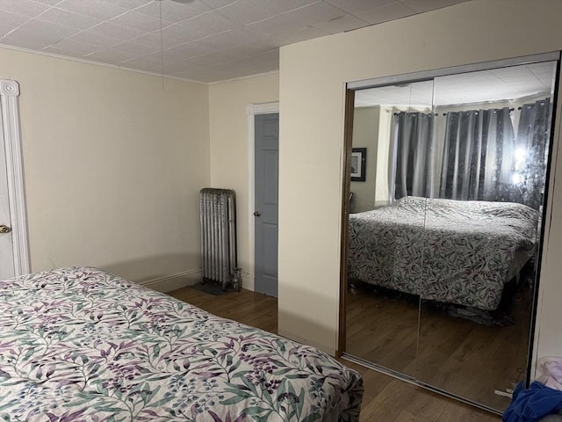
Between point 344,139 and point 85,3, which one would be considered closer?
point 85,3

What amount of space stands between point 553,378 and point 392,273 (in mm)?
1082

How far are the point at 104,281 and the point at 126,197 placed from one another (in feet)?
5.67

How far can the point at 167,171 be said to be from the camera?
4277 millimetres

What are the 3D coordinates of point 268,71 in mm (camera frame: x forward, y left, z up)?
(3969, 129, 1413)

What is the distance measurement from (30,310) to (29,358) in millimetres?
516

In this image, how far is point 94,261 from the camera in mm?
3738

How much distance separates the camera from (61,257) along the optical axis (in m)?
3.52

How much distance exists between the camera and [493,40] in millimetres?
2121

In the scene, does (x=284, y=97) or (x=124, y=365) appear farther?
(x=284, y=97)

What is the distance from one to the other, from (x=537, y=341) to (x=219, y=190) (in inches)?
130

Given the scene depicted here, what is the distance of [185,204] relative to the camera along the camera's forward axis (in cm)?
450

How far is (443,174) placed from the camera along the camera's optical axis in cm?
240

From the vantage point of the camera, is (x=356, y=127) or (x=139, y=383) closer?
(x=139, y=383)

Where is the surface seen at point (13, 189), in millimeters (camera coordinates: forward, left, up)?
(3197, 2187, 176)

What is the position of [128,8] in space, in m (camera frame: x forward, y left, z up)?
(2.25, 0.88, 1.16)

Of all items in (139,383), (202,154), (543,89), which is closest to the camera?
(139,383)

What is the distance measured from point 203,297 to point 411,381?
7.82 feet

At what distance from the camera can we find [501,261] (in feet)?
7.53

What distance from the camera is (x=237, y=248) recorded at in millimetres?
4645

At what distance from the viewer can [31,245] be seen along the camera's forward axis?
3.33m

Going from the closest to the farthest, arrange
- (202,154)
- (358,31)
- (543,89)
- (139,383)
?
1. (139,383)
2. (543,89)
3. (358,31)
4. (202,154)

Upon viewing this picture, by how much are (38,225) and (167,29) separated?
2.03 m
